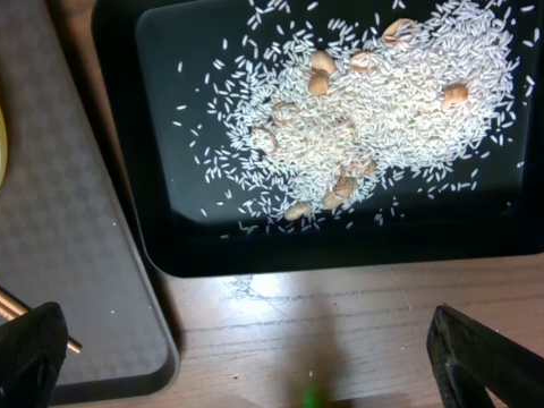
the point at (346, 130) vs the point at (490, 385) closest = point at (490, 385)
Euclidean the point at (346, 130)–the point at (374, 160) (mm) = 30
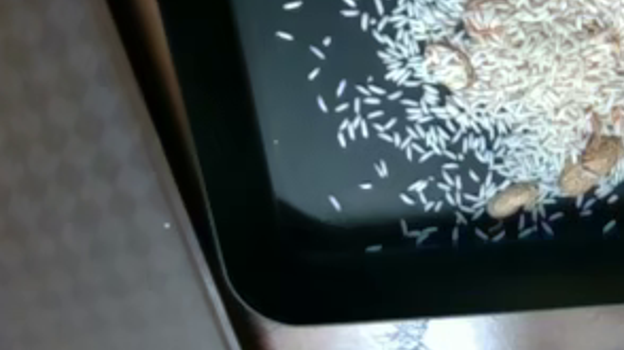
the point at (68, 291) vs the point at (342, 177) closest = point at (342, 177)
Euclidean the point at (68, 291)–the point at (463, 60) (mm) = 205
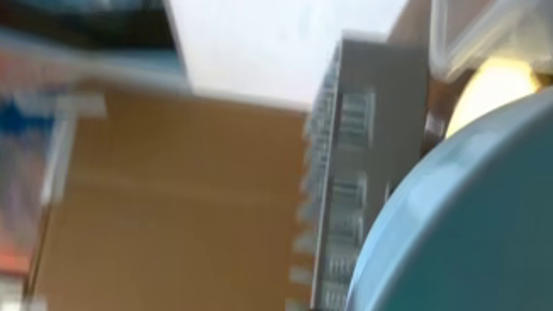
Euclidean the point at (55, 277)–the point at (102, 16) (mm) = 557
